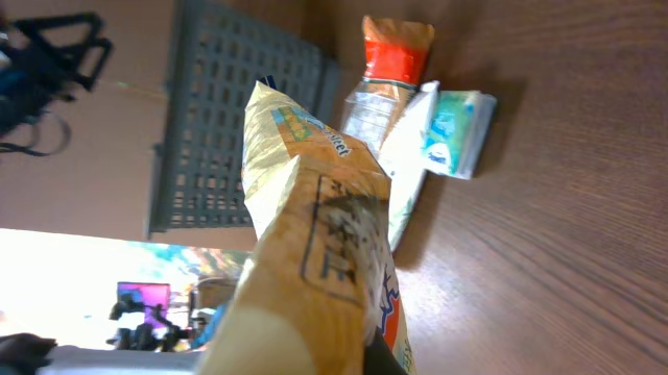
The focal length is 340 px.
Question: The spot at <61, 283>: more than 4000 mm from the lens or not?
Answer: No

Question: What's farther from the viewpoint: the spot at <492, 89> or the spot at <228, 160>?
Answer: The spot at <228, 160>

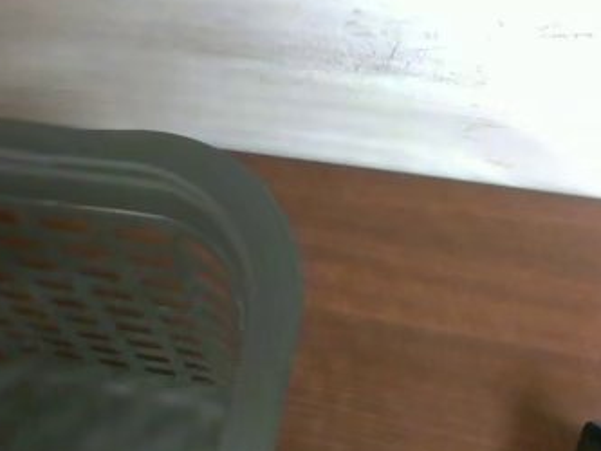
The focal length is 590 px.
Question: The spot at <432, 27>: more than 580 mm from the lens or not?
Answer: No

Question: What's farther from the viewpoint: the spot at <506, 26> or the spot at <166, 211>?
Answer: The spot at <506, 26>

